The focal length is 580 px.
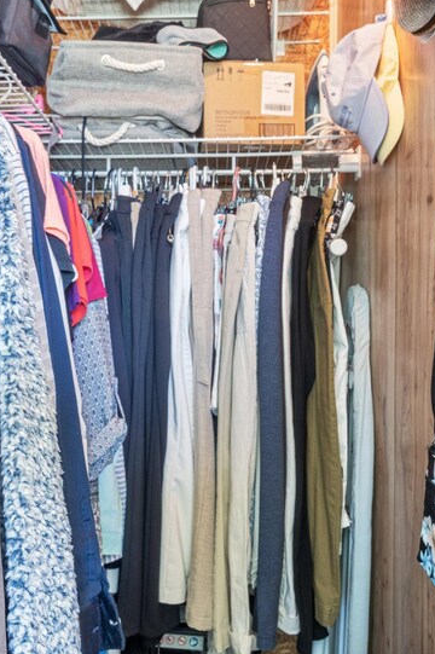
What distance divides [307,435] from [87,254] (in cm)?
62

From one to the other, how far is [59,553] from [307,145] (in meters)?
1.23

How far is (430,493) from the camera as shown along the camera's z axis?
0.95 metres

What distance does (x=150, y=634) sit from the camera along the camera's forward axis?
1290mm

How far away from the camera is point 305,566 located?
50.5 inches

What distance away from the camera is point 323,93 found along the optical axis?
4.59ft

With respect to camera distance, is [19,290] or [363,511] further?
[363,511]

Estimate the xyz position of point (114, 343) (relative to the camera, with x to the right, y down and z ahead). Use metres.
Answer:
(-0.24, 0.04, 1.33)

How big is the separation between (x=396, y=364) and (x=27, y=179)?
0.80m

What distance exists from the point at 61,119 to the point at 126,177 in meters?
0.21

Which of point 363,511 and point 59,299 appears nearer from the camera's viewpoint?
point 59,299

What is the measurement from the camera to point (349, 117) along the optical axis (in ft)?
4.35

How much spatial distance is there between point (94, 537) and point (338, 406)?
693 mm

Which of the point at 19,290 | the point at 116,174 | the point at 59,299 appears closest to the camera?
the point at 19,290

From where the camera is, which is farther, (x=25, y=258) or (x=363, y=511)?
(x=363, y=511)

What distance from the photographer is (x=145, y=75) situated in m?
1.55

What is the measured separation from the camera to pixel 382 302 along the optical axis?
134 centimetres

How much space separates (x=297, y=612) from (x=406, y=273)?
0.79 meters

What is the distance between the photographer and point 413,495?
1.09 m

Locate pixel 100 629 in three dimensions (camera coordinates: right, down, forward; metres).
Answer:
(-0.21, 0.53, 0.97)

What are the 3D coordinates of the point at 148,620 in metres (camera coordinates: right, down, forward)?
(-0.16, 0.69, 1.29)

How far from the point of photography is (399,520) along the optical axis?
46.0 inches

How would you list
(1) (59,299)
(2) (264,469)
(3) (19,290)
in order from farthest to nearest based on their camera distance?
(2) (264,469)
(1) (59,299)
(3) (19,290)
